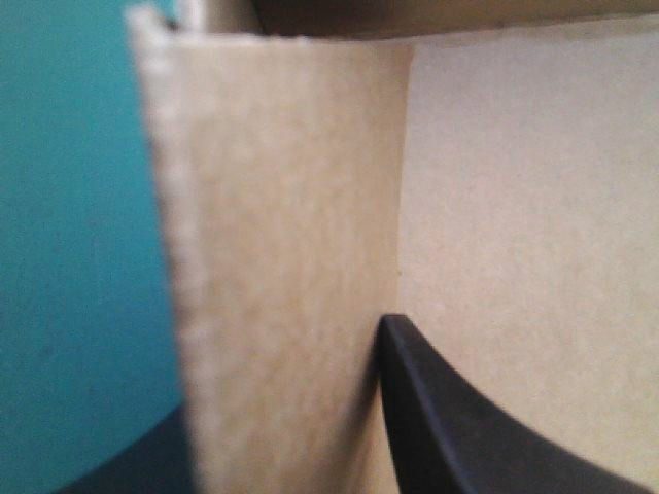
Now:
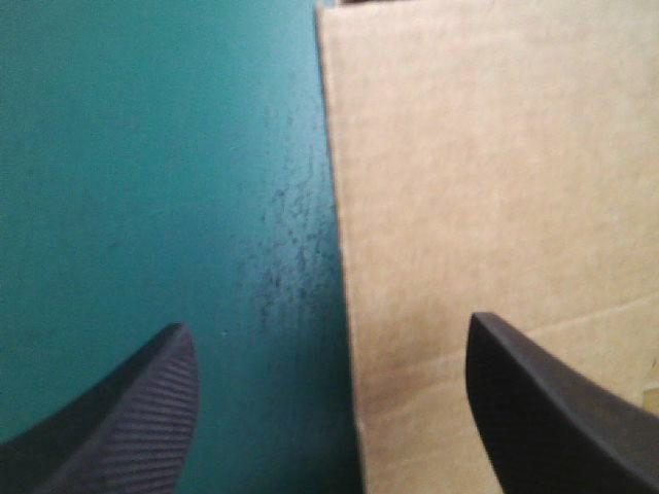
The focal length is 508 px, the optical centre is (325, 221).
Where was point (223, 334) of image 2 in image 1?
hidden
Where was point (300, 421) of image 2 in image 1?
out of view
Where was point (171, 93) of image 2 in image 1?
[72, 162]
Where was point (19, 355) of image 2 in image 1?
out of view
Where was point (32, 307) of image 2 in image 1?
out of view
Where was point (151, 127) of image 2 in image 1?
[55, 207]
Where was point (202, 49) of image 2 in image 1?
[101, 105]
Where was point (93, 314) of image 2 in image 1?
[21, 440]
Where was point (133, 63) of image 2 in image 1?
[22, 133]
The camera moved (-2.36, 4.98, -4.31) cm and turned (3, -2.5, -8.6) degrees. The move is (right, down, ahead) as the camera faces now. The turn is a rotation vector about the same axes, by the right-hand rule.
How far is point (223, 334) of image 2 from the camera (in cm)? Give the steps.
In image 1: hidden, so can't triangulate
Depth ~ 32.1 cm
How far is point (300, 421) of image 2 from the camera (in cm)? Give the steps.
In image 1: out of view, so can't triangulate
Depth ~ 31.0 cm
